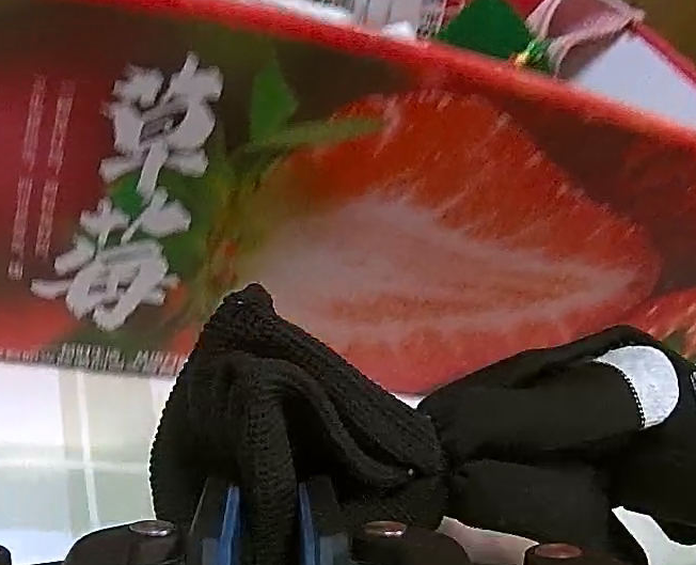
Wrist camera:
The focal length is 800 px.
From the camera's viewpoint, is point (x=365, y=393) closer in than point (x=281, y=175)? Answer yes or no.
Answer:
yes
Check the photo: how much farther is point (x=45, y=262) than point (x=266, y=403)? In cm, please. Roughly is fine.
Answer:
8 cm
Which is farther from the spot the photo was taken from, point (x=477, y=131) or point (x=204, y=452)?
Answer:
point (x=477, y=131)
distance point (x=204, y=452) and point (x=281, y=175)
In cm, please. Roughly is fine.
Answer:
10 cm
